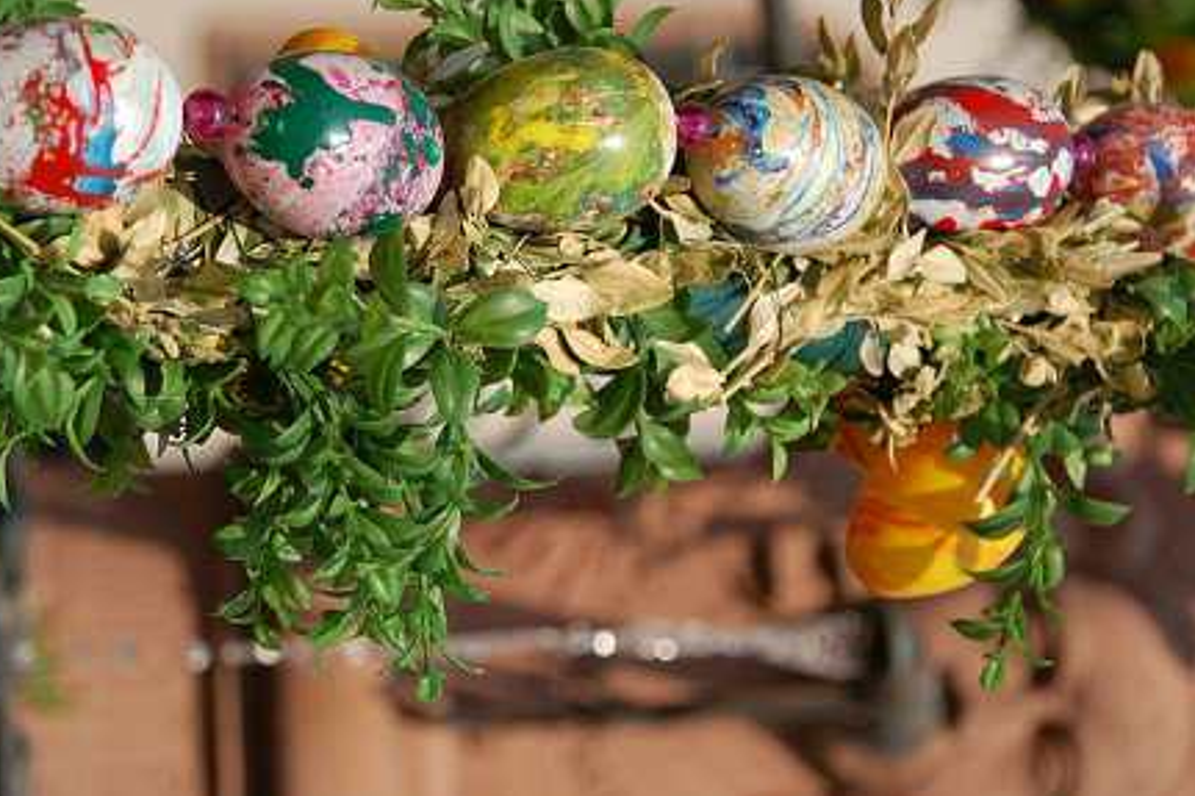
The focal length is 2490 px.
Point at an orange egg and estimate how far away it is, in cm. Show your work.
Location: (924, 514)
Edge pixels: (871, 592), (980, 447)
Apparent span = sqrt((980 - 871)**2 + (592 - 447)**2) = 181 px
True span ~ 5.0 cm
Depth = focal length * true span / apparent span = 2490 * 5.0 / 181 = 68.8 cm
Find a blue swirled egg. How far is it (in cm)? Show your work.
Location: (786, 165)
Edge pixels: (686, 140), (883, 189)
Apparent span = sqrt((883 - 686)**2 + (189 - 140)**2) = 203 px
True span ~ 4.8 cm
Depth = focal length * true span / apparent span = 2490 * 4.8 / 203 = 58.9 cm
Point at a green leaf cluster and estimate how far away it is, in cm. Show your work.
Location: (370, 447)
Edge pixels: (336, 642), (403, 231)
Apparent span = sqrt((403 - 336)**2 + (642 - 231)**2) = 416 px
True span ~ 10.0 cm
Depth = focal length * true span / apparent span = 2490 * 10.0 / 416 = 59.9 cm
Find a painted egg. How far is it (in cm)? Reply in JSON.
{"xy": [62, 112], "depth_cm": 53.8}
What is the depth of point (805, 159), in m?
0.584
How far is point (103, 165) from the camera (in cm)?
54.3
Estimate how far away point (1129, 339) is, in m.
0.652
